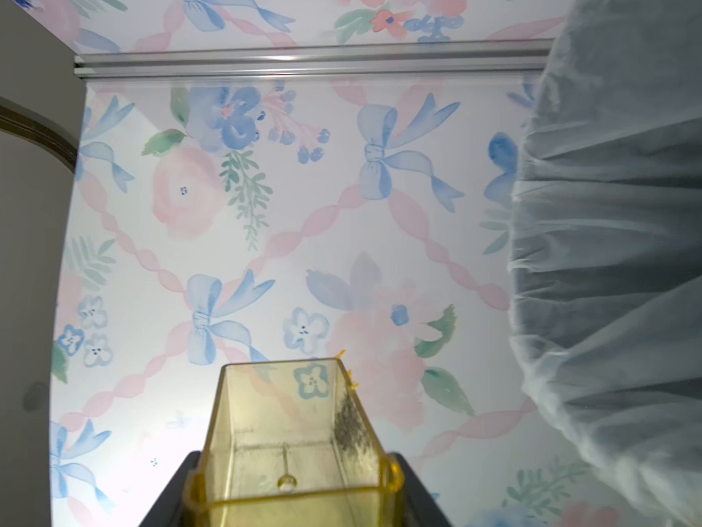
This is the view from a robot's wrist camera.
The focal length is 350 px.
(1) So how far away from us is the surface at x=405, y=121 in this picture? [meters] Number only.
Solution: 0.563
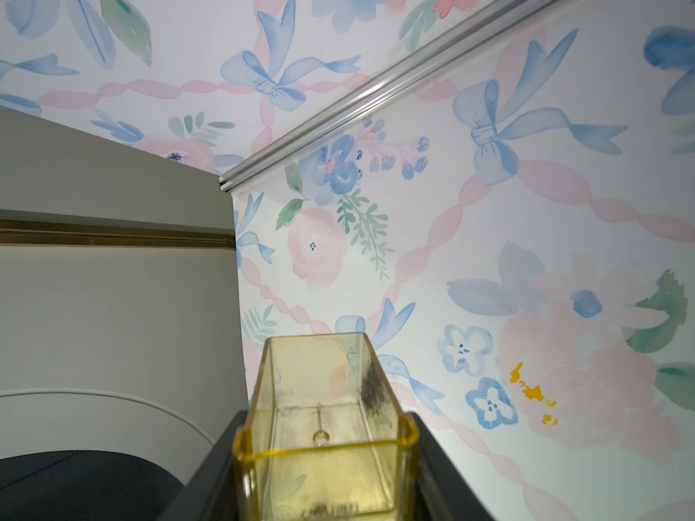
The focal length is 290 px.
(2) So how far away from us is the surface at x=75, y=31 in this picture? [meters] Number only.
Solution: 0.318
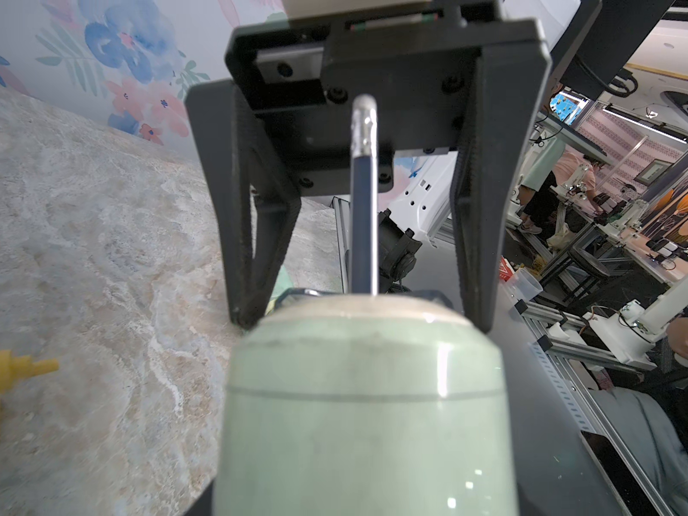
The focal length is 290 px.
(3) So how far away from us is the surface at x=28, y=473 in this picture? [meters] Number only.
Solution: 0.231
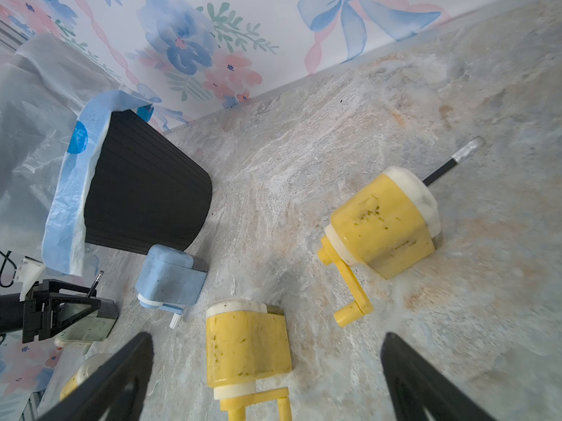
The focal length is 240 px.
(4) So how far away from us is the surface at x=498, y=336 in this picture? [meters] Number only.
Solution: 0.171
